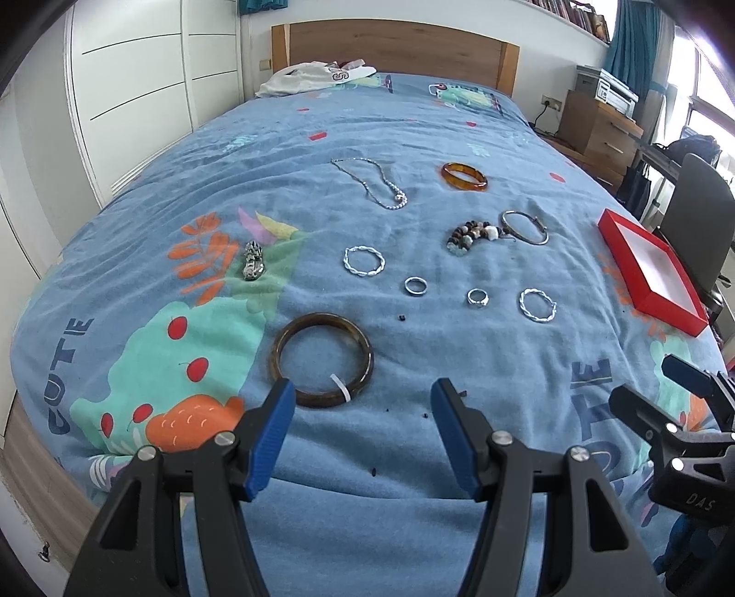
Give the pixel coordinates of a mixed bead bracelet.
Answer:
(473,237)

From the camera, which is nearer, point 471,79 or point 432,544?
point 432,544

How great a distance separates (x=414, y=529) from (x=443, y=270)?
21.8 centimetres

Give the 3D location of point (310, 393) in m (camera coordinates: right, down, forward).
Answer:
(-0.035, 0.056, 0.180)

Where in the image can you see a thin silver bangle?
(525, 228)

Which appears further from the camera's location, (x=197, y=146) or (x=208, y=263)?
(x=197, y=146)

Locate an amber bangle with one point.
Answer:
[464,176]

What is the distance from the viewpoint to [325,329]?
216mm

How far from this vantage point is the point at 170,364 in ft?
0.623

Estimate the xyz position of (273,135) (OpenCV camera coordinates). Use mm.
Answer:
(-196, -376, 506)

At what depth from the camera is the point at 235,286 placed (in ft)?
0.797

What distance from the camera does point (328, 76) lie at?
1032 mm

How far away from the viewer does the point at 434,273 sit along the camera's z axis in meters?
0.258

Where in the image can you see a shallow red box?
(653, 271)

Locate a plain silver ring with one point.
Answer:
[416, 285]

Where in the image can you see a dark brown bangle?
[322, 361]

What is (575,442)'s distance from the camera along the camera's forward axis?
0.521 feet

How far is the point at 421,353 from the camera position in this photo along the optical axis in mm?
204

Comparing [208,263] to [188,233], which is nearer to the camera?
[208,263]

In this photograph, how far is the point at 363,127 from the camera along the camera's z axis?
54.1 cm

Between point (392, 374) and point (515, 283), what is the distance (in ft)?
0.522

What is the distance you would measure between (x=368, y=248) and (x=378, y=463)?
7.76 inches

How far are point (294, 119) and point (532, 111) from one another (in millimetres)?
1767
